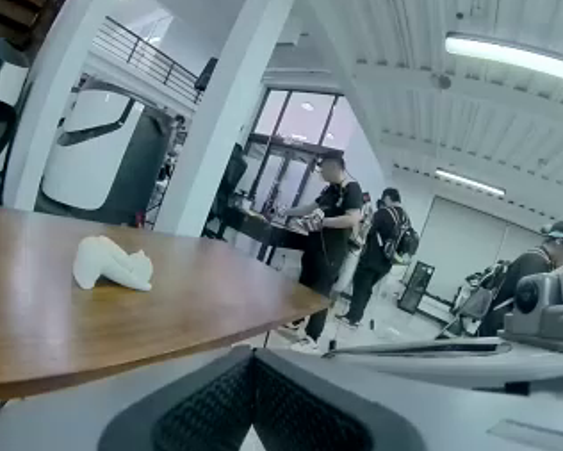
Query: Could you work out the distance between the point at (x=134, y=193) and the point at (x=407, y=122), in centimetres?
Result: 380.6 centimetres
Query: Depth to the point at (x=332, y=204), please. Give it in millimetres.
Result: 2095 millimetres
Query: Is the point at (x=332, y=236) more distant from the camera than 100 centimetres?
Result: Yep
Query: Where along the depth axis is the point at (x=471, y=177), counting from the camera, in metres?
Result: 4.281 metres
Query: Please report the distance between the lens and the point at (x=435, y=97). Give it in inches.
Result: 111.9 inches
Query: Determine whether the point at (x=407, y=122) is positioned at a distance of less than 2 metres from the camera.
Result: Nope
